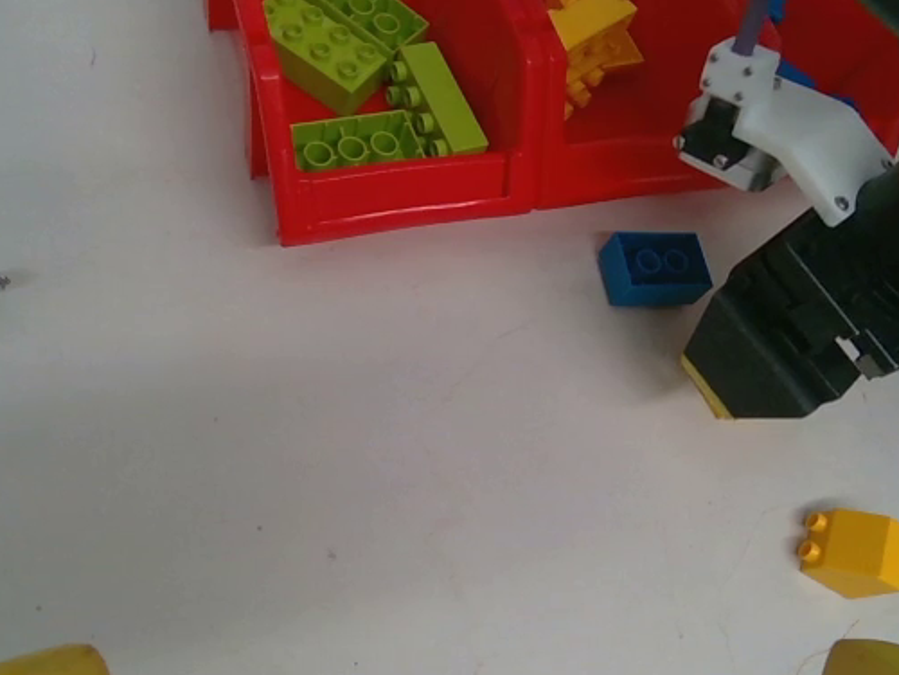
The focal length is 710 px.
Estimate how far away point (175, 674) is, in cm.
25.2
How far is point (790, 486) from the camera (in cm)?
35.1
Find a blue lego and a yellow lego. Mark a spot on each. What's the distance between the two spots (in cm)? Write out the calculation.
Blue lego: at (649, 269), depth ≈ 35.2 cm
Yellow lego: at (856, 553), depth ≈ 32.0 cm
Gap across the image ≈ 16.1 cm
Depth gap = 35.2 - 32.0 = 3.2 cm
Total distance = √(gap across the image² + depth gap²) = √(16.1² + 3.2²) = 16.4 cm
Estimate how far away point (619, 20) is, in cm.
33.8
